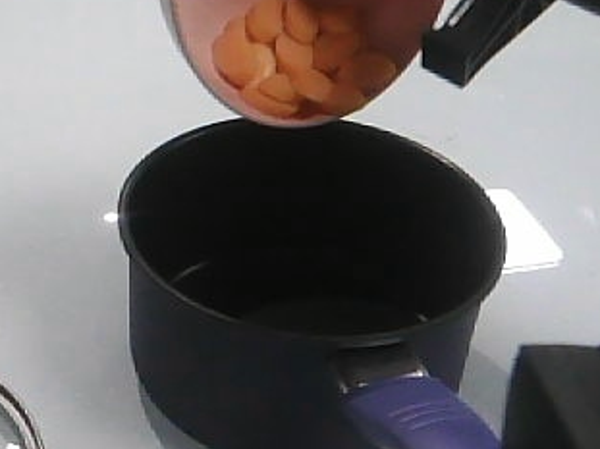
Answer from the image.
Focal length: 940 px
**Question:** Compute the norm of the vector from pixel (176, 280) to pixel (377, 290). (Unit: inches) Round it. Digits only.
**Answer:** 4

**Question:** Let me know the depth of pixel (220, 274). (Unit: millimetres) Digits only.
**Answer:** 511

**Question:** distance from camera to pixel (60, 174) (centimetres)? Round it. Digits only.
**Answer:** 58

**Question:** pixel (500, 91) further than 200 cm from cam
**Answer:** No

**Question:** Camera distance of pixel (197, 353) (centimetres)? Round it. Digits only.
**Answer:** 38

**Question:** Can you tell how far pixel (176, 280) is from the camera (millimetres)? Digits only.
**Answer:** 498

